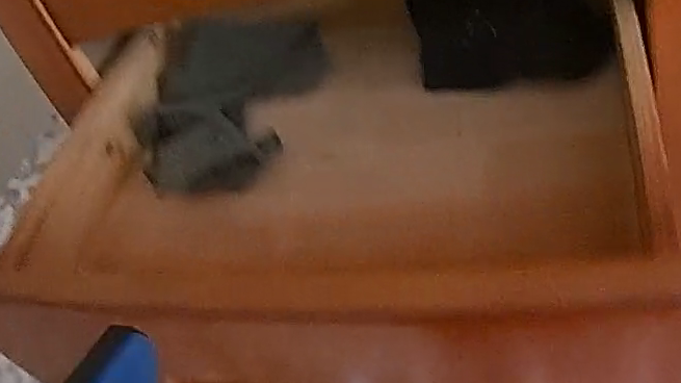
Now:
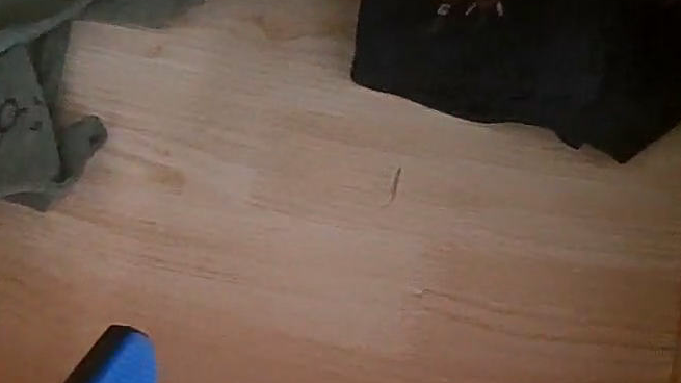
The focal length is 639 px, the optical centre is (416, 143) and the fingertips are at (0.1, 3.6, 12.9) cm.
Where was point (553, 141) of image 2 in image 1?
[543, 84]
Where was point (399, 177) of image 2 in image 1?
[461, 125]
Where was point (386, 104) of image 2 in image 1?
[446, 94]
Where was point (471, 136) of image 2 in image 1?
[497, 98]
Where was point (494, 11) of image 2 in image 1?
[493, 35]
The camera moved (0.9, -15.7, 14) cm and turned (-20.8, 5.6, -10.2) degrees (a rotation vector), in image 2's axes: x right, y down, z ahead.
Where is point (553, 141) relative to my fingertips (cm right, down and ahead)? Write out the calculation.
Match in image 1: (543, 84)
Lens distortion: small
With the camera's turn undone = (543, 84) rotated by (20.8, -5.6, 10.2) degrees = (519, -144)
Parallax in y = -144 − 141 = -285 px
Pixels from centre = -144 − 143 = -287 px
Depth = (focal length × move down − pixels from centre × move ahead) / parallax = (639 × (-15.7) − (-287) × 14) / (-285) = (-10032.3 − (-4018)) / (-285) = -6014.3 / (-285) = 21.1 cm
Right of the camera = (x − centre x) × depth / focal length = (553 − 416) × 21.1 / 639 = 4.5 cm
Down from the camera = (y − centre y) × depth / focal length = (141 − 143) × 21.1 / 639 = -0.1 cm
From the fingertips = (right, down, depth) − fingertips = (4.5, -0.1, 21.1) − (0.1, 3.6, 12.9) = (4.4, -3.7, 8.2) cm
Is that point where the fingertips would close? no
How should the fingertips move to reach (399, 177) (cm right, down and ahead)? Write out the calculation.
Match in image 1: (461, 125)
Lens distortion: small
With the camera's turn undone = (461, 125) rotated by (20.8, -5.6, 10.2) degrees = (424, -116)
Parallax in y = -116 − 177 = -293 px
Pixels from centre = -116 − 143 = -259 px
Depth = (focal length × move down − pixels from centre × move ahead) / parallax = (639 × (-15.7) − (-259) × 14) / (-293) = (-10032.3 − (-3626)) / (-293) = -6406.3 / (-293) = 21.9 cm
Right of the camera = (x − centre x) × depth / focal length = (399 − 416) × 21.9 / 639 = -0.6 cm
Down from the camera = (y − centre y) × depth / focal length = (177 − 143) × 21.9 / 639 = 1.2 cm
From the fingertips = (right, down, depth) − fingertips = (-0.6, 1.2, 21.9) − (0.1, 3.6, 12.9) = (-0.7, -2.4, 9.0) cm
Is that point where the fingertips would close? no
